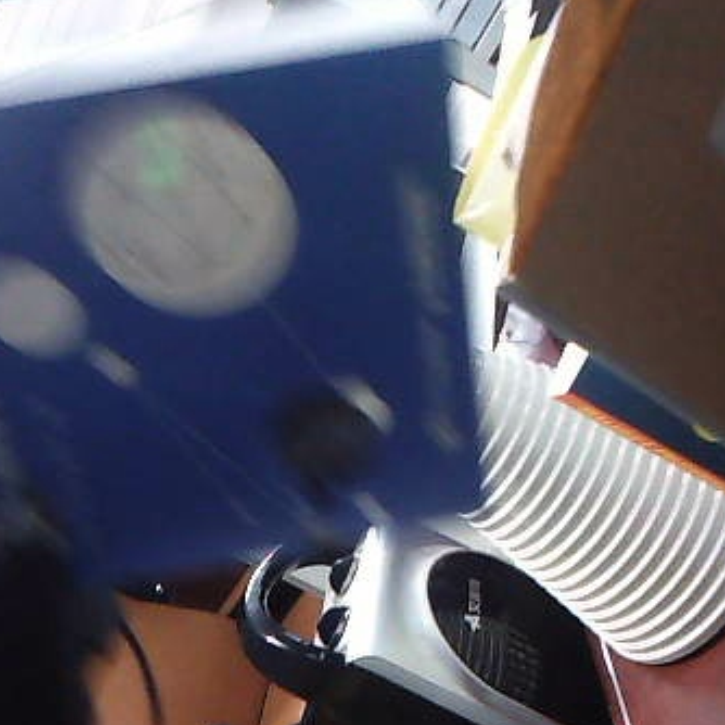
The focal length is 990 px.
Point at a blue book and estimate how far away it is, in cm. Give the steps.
Pixel: (144, 302)
Edges: (35, 89), (135, 578)
Span in pixels = sqrt((135 - 35)**2 + (578 - 89)**2) = 499 px
Real span ~ 16.0 cm
Depth = focal length * real span / span in pixels = 990 * 16.0 / 499 = 31.7 cm
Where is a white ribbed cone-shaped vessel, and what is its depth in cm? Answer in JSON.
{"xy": [654, 554], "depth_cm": 56.1}
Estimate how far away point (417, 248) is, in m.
0.29
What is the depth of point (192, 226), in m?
0.28
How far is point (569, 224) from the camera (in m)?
0.16
